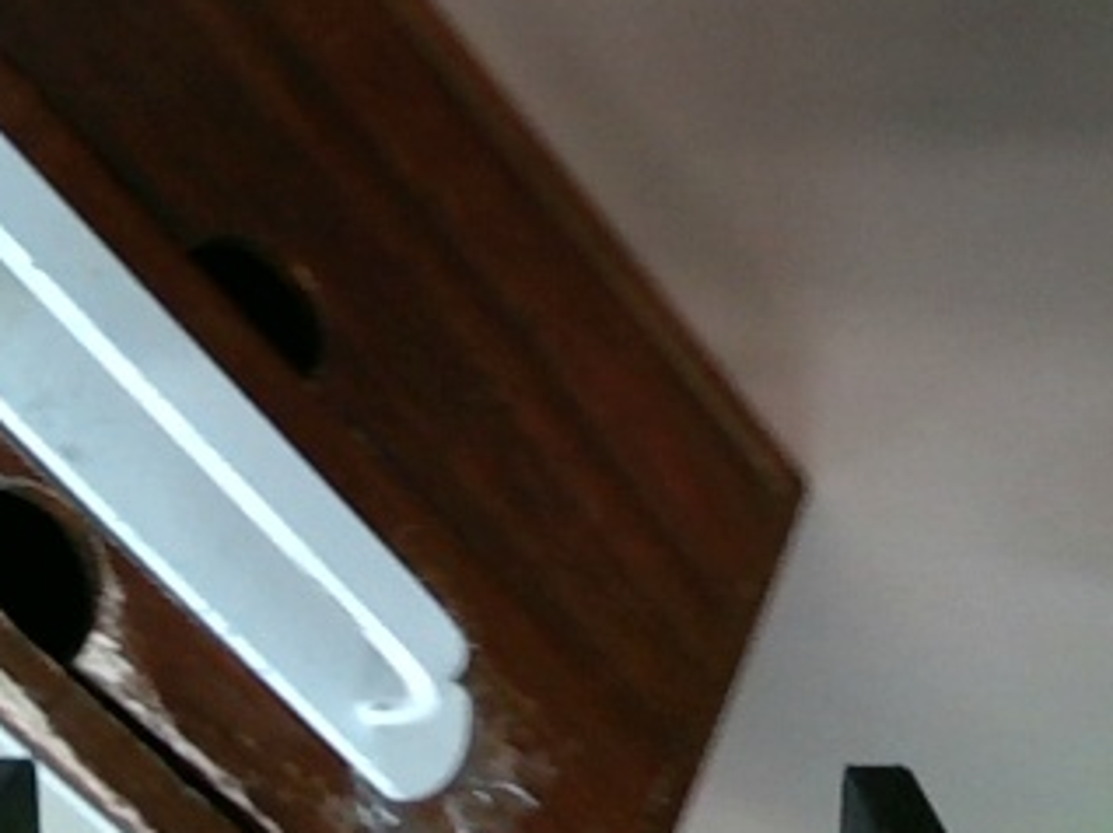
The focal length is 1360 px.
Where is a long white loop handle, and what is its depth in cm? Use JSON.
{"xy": [64, 393], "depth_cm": 26.3}
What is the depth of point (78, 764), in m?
0.255
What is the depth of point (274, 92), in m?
0.337
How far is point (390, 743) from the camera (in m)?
0.290
